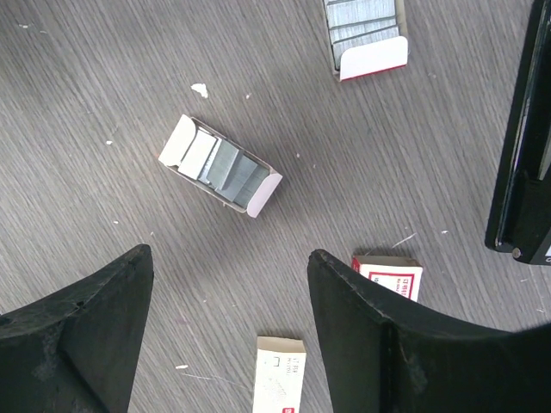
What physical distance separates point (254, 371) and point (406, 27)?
9.09 inches

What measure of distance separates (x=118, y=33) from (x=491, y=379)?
222mm

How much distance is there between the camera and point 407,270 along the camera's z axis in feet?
0.742

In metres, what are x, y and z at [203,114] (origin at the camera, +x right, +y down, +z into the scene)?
(-0.042, -0.053, 0.213)

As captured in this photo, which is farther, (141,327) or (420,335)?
(141,327)

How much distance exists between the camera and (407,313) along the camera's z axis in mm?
83

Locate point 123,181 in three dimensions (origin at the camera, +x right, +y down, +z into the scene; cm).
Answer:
(-9.3, -1.5, 21.9)

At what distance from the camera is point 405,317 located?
0.080 m

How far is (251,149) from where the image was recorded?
22.0cm

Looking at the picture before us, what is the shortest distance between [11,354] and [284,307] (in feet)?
0.667

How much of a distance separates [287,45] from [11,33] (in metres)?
0.155

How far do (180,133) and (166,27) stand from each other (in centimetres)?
6.0

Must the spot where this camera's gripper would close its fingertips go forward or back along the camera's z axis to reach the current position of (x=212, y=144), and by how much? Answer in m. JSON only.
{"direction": "forward", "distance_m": 0.055}

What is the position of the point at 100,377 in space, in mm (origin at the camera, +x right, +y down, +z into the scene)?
(-43, 42, 87)

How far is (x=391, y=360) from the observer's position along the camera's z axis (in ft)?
0.240

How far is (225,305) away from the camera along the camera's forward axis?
9.53 inches

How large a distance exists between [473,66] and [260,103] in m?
0.119

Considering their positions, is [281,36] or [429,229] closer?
[281,36]

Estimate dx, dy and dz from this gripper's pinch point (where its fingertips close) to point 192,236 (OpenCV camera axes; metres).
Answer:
(-0.033, -0.001, 0.081)

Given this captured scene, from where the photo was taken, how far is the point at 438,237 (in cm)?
24.0

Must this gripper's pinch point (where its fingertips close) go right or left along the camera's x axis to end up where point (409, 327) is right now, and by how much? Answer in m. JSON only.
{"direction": "right", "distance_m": 0.044}

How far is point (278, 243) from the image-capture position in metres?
0.234

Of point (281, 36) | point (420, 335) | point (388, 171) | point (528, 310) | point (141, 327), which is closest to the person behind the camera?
point (420, 335)

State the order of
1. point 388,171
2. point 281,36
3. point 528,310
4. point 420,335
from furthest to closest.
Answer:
1. point 528,310
2. point 388,171
3. point 281,36
4. point 420,335

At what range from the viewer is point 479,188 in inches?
9.23

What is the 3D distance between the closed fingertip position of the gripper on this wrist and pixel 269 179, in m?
0.072
